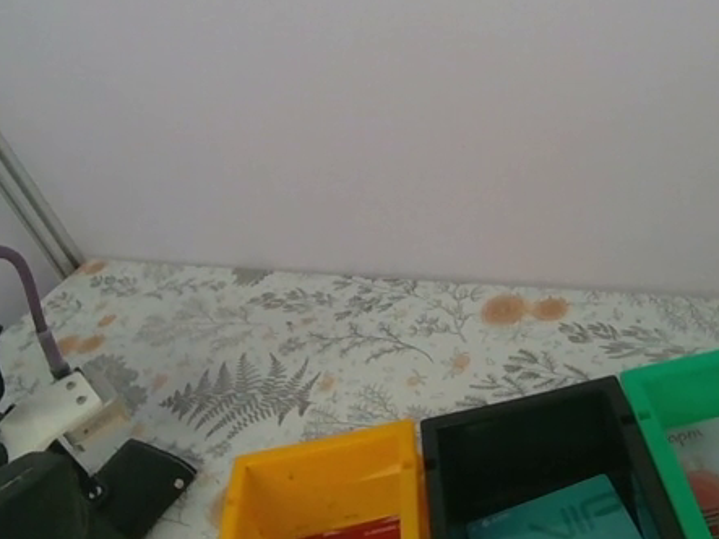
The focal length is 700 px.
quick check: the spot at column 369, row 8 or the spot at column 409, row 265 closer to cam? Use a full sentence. The spot at column 369, row 8 and the spot at column 409, row 265 differ in depth, and the closer of them is the spot at column 369, row 8.
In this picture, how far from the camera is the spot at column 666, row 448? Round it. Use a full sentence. The distance from the camera to the spot at column 666, row 448 comes out to 35 centimeters.
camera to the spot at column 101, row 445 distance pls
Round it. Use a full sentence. Along the camera's viewing axis, the spot at column 101, row 445 is 63 centimeters out.
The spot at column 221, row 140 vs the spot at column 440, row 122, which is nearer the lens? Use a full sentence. Looking at the spot at column 221, row 140 and the spot at column 440, row 122, the camera sits closer to the spot at column 440, row 122.
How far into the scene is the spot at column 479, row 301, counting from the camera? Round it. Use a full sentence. From where the picture was taken, the spot at column 479, row 301 is about 62 centimeters away.
